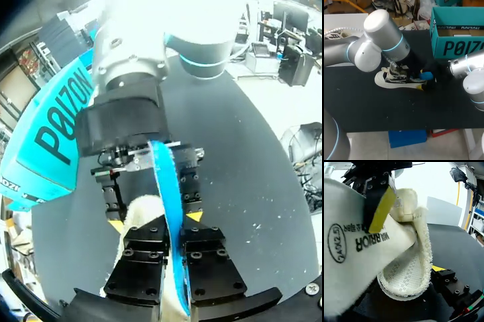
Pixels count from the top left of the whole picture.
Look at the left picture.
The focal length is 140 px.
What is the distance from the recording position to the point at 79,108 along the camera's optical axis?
33.4 cm

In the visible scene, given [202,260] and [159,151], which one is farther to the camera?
[159,151]

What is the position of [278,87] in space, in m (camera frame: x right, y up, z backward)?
(1.458, 0.964, -1.147)

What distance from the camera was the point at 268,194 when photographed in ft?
0.519

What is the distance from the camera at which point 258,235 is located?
13.8 centimetres

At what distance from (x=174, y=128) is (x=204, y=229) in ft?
0.638

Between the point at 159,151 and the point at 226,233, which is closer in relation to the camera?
the point at 159,151

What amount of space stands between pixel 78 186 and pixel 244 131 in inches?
12.95

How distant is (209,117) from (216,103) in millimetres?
43

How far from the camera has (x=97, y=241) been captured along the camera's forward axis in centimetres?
19.1

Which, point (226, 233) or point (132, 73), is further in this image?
point (226, 233)

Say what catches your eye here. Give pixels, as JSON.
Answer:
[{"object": "insole", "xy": [164, 200]}]

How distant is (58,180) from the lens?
0.222m

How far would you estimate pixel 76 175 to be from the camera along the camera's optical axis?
27.2 cm

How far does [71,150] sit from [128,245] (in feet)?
0.944

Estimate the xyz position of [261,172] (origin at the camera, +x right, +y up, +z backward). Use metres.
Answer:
(0.150, -0.017, -0.175)

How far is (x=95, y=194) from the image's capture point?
0.231 meters

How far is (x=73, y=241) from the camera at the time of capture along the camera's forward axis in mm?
200
